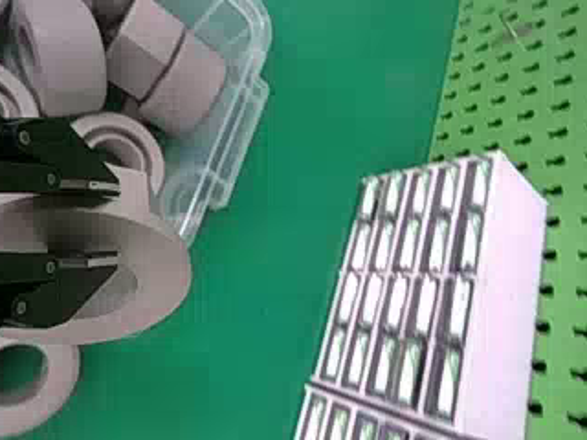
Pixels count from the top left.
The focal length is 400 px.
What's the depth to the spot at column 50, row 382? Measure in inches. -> 12.6 in.
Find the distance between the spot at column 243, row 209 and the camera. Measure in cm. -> 52.2 cm.
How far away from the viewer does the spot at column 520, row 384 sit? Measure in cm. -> 48.3 cm.
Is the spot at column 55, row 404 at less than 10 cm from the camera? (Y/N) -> N.
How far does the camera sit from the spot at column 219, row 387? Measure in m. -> 0.476 m.
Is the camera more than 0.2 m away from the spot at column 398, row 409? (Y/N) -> Y.
